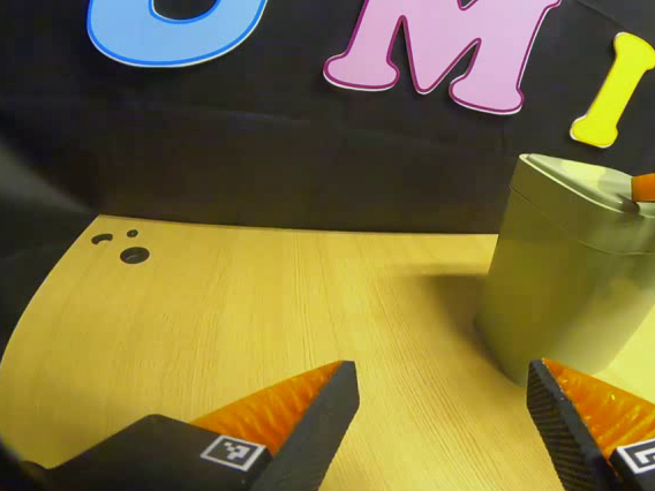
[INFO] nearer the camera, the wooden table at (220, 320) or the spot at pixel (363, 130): The wooden table at (220, 320)
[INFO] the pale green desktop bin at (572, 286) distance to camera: 12.2 in
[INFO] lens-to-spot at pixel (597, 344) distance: 13.8 in
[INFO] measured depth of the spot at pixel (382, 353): 17.8 in
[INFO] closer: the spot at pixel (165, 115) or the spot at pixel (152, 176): The spot at pixel (165, 115)
